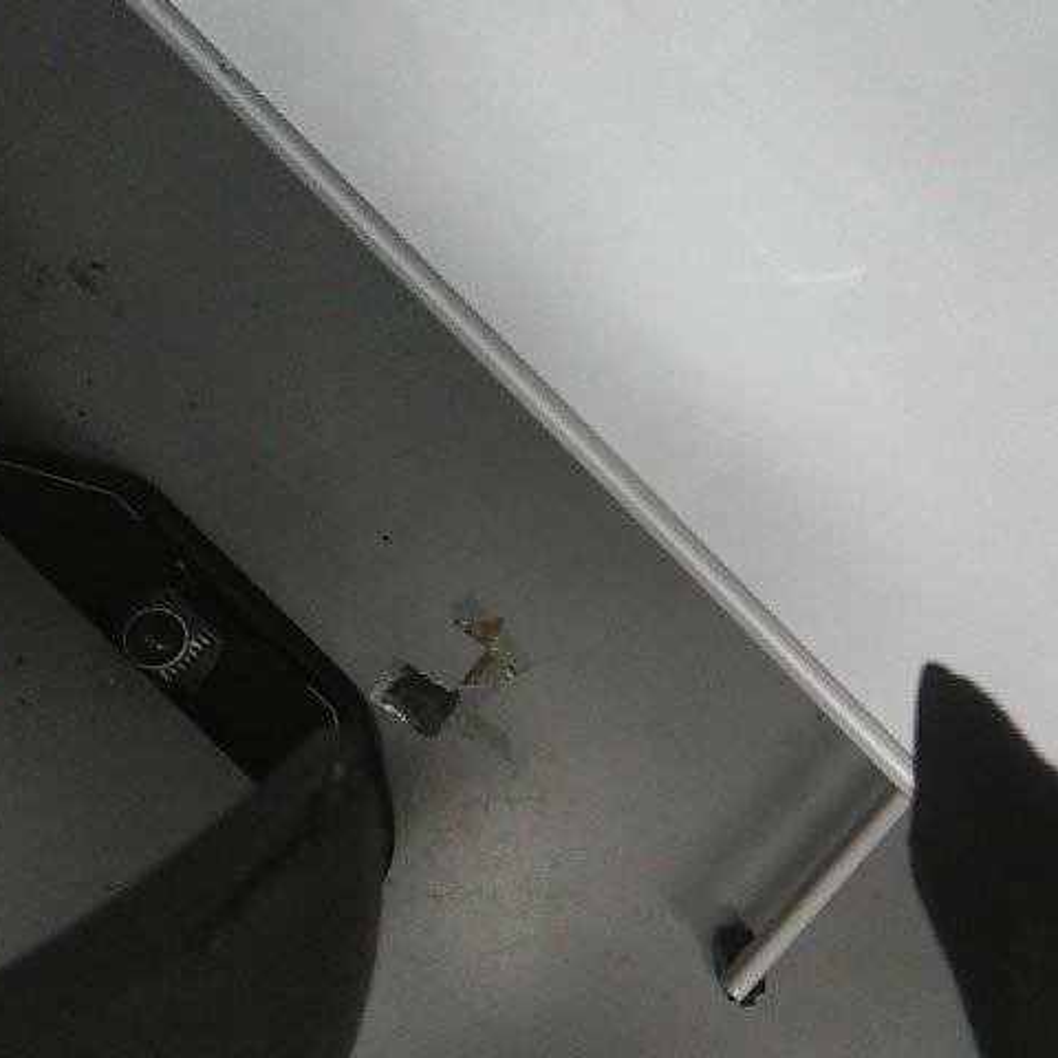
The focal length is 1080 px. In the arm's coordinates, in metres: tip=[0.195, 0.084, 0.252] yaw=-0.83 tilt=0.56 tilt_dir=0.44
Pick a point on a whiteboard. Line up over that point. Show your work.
Whiteboard: pixel (926, 265)
Where the gripper would land: (476, 707)
Error right in the image ≈ 0.116 m
Error up in the image ≈ 0.136 m
Image right, in the arm's axes = (cos(yaw), sin(yaw)) = (cos(-0.83), sin(-0.83)) = (0.675, -0.738)
Image up, in the arm's axes = (-sin(yaw), cos(yaw)) = (0.738, 0.675)
Move = error right * image right + error up * image up = 0.116 * (0.675, -0.738) + 0.136 * (0.738, 0.675) = (0.179, 0.006) m
New position = tip + move = (0.195, 0.084) + (0.179, 0.006) = (0.374, 0.090) m
Distance to move = sqrt(0.179^2 + 0.006^2) = 0.179 m
Lined up before moving (within 0.02 m)? 0.179 >= 0.02, so no
